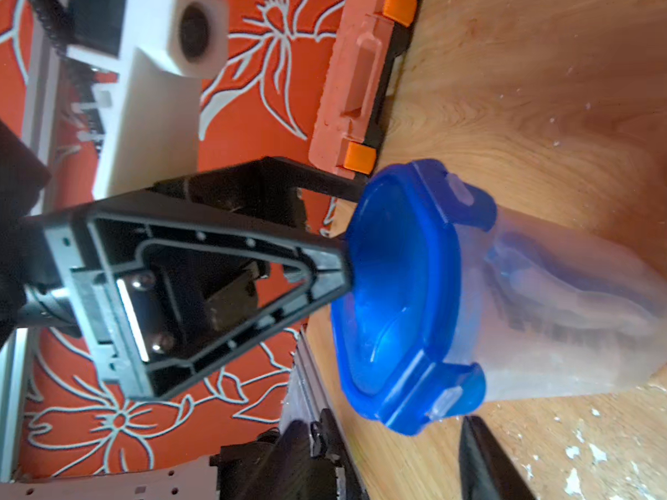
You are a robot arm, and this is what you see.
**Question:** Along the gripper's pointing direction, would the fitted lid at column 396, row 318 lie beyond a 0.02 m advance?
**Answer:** Yep.

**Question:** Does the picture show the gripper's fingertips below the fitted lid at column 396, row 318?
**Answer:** Yep.

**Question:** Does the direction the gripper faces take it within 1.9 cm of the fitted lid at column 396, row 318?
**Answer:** Yep.

